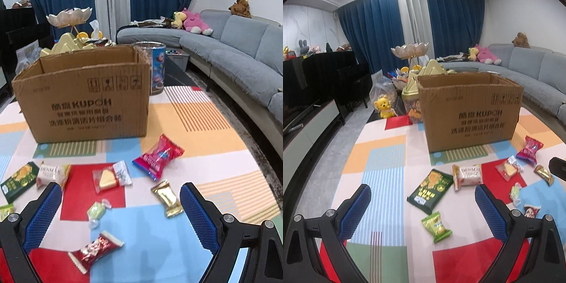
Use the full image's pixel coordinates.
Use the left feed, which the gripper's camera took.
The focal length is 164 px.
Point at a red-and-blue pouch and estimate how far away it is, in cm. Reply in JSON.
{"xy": [158, 157], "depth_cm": 24.6}
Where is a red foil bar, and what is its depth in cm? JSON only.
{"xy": [95, 248], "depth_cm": 15.8}
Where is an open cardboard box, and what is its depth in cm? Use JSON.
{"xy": [87, 103], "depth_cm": 26.0}
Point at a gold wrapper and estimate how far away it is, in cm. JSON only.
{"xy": [167, 198], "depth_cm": 21.2}
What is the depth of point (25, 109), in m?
0.259
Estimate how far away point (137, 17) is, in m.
2.095
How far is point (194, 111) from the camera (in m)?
0.385
